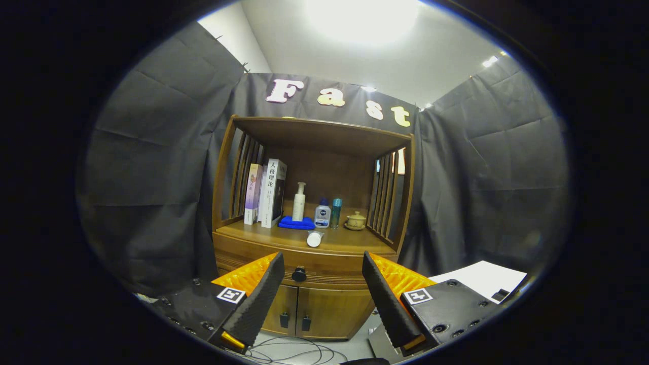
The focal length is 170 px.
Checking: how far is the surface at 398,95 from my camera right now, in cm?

About 145.1 cm

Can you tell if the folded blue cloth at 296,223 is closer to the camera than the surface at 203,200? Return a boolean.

True

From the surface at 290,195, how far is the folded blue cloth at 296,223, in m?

About 0.203 m

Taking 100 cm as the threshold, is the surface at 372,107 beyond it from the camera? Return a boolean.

True

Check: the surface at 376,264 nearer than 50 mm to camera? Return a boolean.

False

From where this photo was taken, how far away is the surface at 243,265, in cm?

About 37.2 cm

